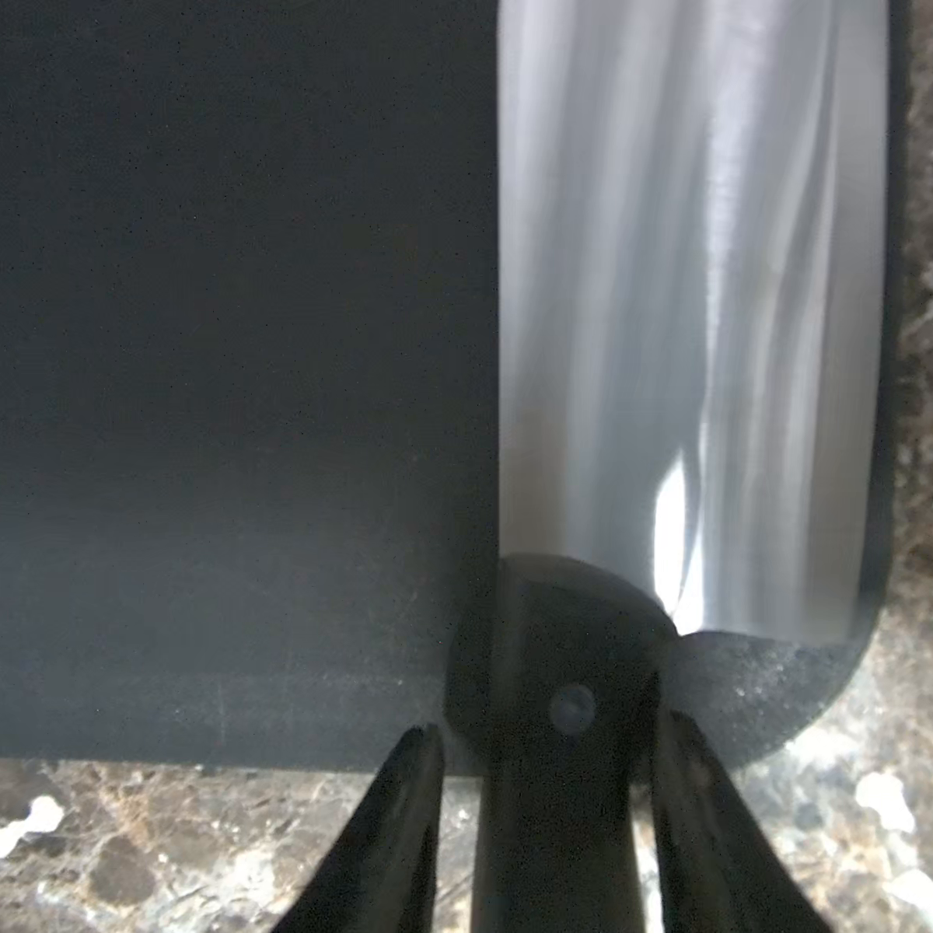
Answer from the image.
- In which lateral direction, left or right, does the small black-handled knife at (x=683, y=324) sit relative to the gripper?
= right
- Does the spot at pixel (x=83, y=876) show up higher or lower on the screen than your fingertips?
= lower
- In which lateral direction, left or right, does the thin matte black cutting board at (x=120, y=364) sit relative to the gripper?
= left
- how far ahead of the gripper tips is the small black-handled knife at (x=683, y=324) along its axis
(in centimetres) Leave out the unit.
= 3.3
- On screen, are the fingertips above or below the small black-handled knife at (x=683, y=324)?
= below
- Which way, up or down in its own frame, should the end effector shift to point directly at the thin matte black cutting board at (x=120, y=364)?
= up
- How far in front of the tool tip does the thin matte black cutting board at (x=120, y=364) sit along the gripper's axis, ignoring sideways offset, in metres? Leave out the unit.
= 0.044
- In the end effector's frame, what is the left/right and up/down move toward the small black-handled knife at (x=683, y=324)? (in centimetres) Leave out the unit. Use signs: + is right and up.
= 2.7, 6.5
